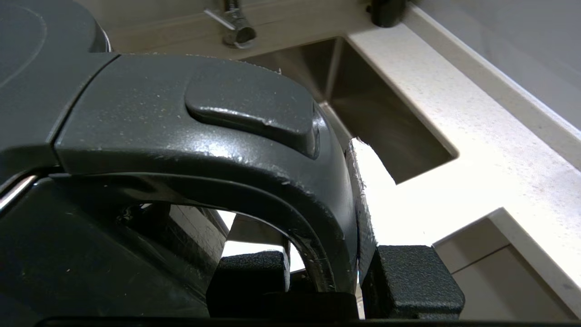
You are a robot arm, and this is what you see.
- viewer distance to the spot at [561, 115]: 0.487 m
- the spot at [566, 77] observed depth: 0.464 m
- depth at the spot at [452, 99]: 0.577 m
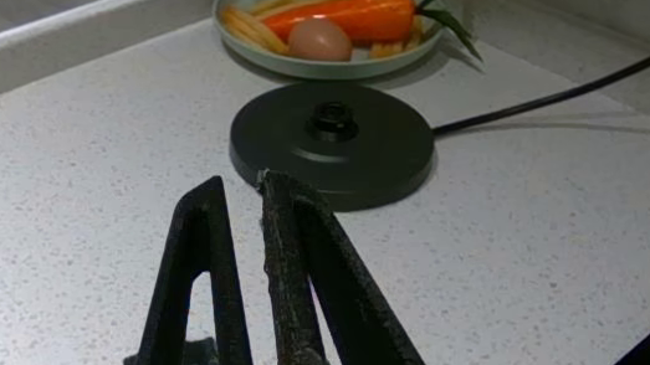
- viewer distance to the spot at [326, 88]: 0.602 m
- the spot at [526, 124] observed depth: 0.604 m
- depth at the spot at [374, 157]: 0.536 m
